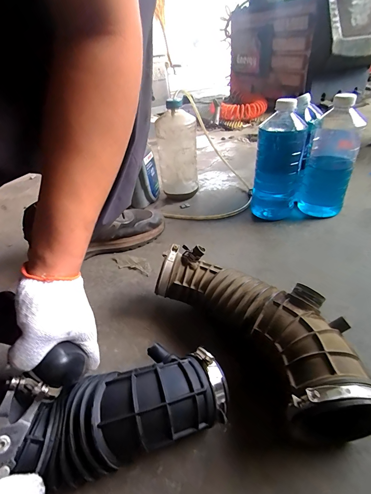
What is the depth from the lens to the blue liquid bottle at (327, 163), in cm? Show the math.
Edge pixels: (349, 93), (314, 217)
Real size across the view ≈ 28.7 cm
Apparent size = sqrt((349 - 314)^2 + (217 - 93)^2) = 129 px
Focal length ≈ 270 px
Distance = focal length * real size / apparent size = 270 * 28.7 / 129 = 60.1 cm
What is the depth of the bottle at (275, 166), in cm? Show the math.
Edge pixels: (288, 97), (267, 221)
Real size across the view ≈ 28.3 cm
Apparent size = sqrt((288 - 267)^2 + (221 - 97)^2) = 126 px
Distance = focal length * real size / apparent size = 270 * 28.3 / 126 = 60.6 cm
